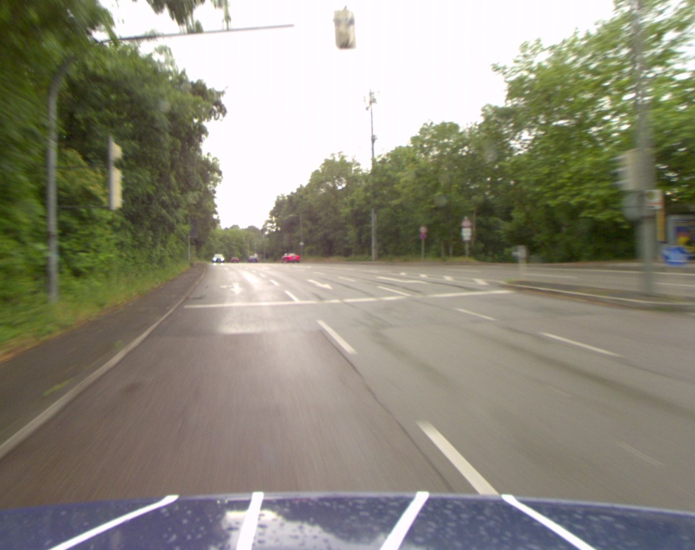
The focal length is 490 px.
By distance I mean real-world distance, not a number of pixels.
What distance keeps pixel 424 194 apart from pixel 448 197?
6.84 ft

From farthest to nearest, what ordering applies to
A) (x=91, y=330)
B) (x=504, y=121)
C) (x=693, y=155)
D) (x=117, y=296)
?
(x=504, y=121) > (x=693, y=155) > (x=117, y=296) > (x=91, y=330)

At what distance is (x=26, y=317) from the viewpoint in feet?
25.6

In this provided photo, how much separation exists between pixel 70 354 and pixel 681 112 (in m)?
28.2

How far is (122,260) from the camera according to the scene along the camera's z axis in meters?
16.4

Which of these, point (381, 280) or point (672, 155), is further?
point (672, 155)

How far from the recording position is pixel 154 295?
592 inches

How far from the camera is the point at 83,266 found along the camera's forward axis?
11.1 metres

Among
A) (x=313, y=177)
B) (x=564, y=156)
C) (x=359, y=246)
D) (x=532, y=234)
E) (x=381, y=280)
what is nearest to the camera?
(x=381, y=280)

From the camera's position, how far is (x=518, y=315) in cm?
984

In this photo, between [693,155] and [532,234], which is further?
[532,234]

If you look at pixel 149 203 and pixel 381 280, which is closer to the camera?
pixel 381 280

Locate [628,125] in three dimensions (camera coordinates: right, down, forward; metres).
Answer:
(13.45, -7.51, 26.90)

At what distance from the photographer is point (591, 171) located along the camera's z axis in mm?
29799

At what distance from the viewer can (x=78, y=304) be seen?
10.0 m

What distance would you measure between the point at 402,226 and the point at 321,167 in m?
30.5

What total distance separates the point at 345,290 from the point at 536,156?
911 inches

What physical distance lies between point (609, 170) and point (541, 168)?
12.9 feet

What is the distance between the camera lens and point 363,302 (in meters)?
11.9

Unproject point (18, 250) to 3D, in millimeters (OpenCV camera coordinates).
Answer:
(-6402, -450, 8414)

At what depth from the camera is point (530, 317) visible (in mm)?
9535

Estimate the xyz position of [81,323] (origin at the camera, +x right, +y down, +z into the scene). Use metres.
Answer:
(-5.25, 0.97, 8.79)

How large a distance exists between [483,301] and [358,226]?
44.6 m
